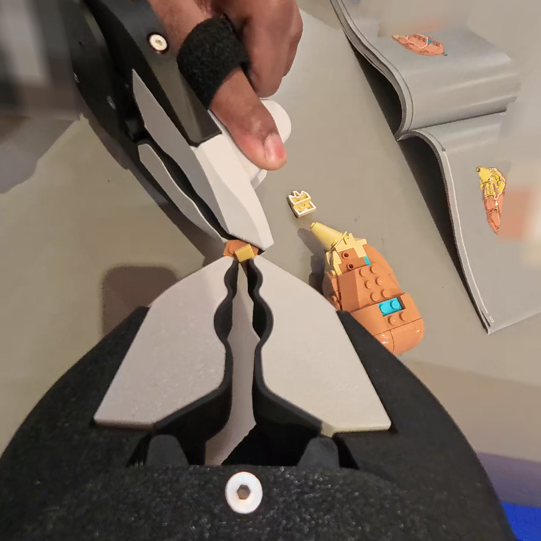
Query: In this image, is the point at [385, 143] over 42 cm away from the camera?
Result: No
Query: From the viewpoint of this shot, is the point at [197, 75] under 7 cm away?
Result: No
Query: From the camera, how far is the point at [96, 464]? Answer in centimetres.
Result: 5.3 cm
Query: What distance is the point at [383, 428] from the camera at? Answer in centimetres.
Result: 6.6 cm
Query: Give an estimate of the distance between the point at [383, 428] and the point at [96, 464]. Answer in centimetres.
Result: 5.7 cm
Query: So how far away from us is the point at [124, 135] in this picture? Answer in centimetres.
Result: 16.7 cm
